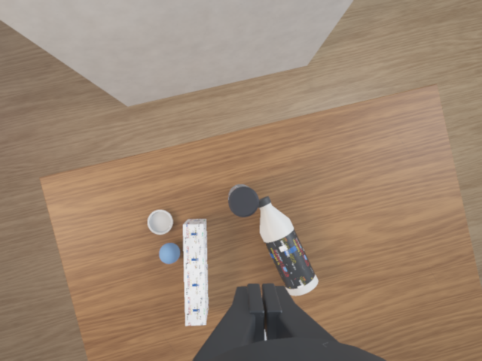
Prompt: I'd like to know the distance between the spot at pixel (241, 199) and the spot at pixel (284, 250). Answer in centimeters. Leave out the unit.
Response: 15

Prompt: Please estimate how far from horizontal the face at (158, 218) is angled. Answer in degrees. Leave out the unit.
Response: 0

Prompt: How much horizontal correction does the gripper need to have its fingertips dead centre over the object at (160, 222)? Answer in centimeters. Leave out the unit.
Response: 17

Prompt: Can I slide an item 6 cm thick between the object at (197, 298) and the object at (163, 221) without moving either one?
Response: no

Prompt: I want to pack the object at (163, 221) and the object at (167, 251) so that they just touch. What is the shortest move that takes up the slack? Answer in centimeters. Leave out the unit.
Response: 2

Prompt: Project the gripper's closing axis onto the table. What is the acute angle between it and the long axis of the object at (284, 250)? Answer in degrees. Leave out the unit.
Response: 66

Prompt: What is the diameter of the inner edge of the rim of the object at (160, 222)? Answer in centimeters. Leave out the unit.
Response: 5

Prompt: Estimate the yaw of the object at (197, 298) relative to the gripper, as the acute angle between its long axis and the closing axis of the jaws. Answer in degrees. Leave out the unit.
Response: 90

